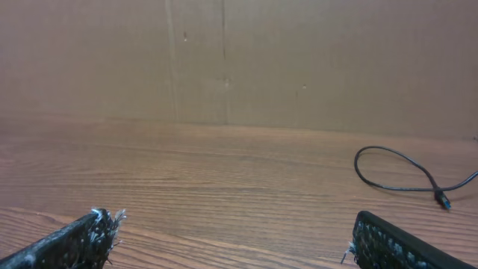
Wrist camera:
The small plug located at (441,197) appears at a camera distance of 14.2 inches.
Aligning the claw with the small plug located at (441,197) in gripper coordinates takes 12.0 inches to the right and 6.5 inches down.
